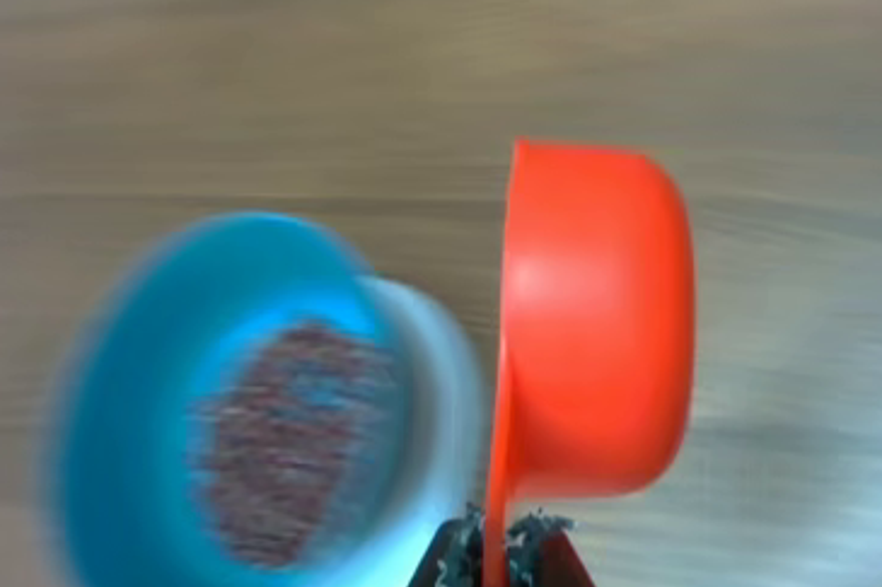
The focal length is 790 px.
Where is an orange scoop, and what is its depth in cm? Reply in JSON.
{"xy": [595, 349], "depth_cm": 10.9}
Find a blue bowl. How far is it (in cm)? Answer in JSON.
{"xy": [252, 271], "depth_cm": 35.9}
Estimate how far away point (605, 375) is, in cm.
11.0
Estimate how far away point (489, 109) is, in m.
0.441
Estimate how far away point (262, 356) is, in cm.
37.6
